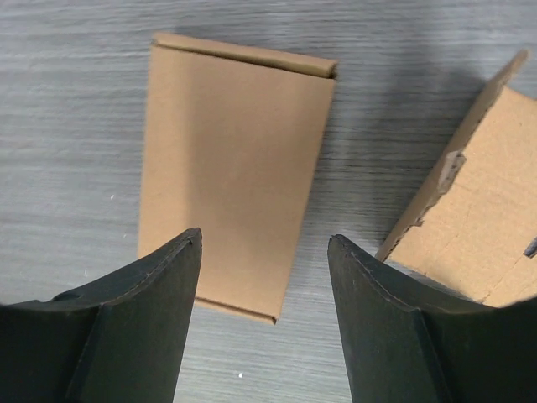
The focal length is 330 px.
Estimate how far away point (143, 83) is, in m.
0.177
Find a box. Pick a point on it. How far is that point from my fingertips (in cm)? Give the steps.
Where the fingertips would meet: at (263, 241), depth ≈ 14.9 cm
Box: at (237, 113), depth ≈ 14.7 cm
Ahead = object depth − fingertip depth = 14.7 − 14.9 = -0.2 cm
Right of the fingertips ≈ -1.2 cm
Down from the fingertips ≈ -5.7 cm
Straight-line distance = √(ahead² + right² + down²) = √((-0.2)² + (-1.2)² + (-5.7)²) = 5.8 cm
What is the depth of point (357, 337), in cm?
10.3
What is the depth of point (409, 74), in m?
0.155
